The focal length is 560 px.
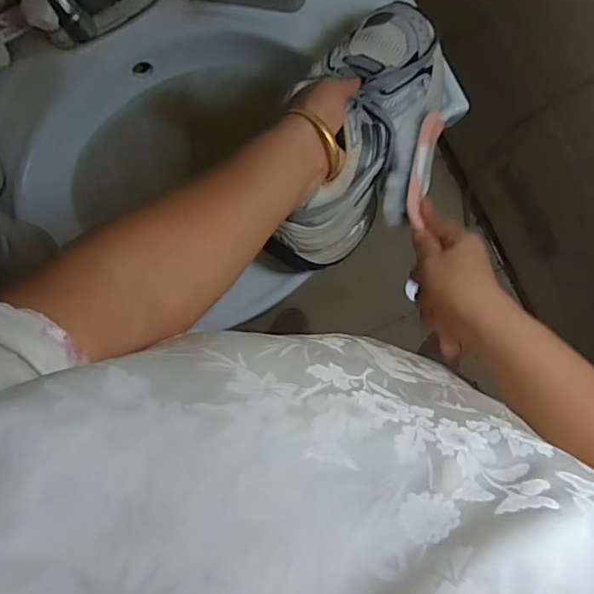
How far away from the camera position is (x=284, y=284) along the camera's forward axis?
56.4cm

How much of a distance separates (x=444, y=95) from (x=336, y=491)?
46.2 cm

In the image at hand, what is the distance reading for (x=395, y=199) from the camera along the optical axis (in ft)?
1.59

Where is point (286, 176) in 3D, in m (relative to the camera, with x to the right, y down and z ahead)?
(-0.007, -0.087, 0.401)

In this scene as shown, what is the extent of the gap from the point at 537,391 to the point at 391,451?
177 mm

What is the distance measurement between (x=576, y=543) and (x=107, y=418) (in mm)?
158

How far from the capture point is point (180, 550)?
159mm

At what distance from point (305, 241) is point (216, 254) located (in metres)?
0.16

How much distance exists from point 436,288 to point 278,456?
24.8 cm

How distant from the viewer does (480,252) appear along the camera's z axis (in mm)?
419

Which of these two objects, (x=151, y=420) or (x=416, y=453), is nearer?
(x=151, y=420)

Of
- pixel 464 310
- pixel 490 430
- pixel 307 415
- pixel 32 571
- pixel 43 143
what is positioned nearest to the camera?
pixel 32 571

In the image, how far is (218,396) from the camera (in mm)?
205

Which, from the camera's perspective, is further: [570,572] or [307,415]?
[307,415]

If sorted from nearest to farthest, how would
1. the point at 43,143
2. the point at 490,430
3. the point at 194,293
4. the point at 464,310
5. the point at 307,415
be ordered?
1. the point at 307,415
2. the point at 490,430
3. the point at 194,293
4. the point at 464,310
5. the point at 43,143

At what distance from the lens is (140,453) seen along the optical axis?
17.7cm

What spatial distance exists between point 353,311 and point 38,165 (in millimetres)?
806

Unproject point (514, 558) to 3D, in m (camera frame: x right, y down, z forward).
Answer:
(0.064, 0.077, 0.164)

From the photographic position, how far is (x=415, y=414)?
24.8 cm

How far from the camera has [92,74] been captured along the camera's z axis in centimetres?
62.9

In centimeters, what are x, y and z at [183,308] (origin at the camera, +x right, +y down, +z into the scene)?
(-6.7, 0.7, 33.9)

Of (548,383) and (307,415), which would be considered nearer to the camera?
(307,415)

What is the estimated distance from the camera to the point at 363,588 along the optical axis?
0.17 metres
